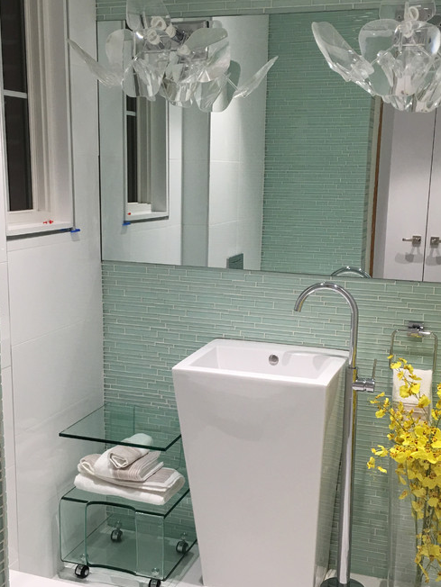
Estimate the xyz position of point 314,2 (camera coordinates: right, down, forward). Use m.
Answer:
(0.31, -0.96, 2.56)

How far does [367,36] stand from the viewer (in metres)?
2.35

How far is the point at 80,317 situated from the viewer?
2814 mm

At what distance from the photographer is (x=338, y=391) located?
8.36 ft

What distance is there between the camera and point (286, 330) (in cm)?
273

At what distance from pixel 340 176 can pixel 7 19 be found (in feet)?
3.92

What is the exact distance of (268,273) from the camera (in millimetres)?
2721

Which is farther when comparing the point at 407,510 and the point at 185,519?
the point at 185,519

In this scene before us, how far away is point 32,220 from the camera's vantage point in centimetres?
260

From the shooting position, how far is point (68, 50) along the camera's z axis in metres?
2.63

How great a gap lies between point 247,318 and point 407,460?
2.61ft

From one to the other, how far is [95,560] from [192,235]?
1261mm

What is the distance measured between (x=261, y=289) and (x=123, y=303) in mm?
567

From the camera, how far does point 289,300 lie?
2.71 metres

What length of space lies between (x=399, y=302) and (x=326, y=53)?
84 cm

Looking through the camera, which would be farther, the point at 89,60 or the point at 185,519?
the point at 185,519

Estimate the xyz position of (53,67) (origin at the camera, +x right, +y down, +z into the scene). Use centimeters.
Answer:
(-57, -77, 263)

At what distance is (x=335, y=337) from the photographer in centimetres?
267

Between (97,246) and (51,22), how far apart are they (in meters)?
0.79

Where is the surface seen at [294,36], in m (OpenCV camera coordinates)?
(0.25, -0.86, 2.59)
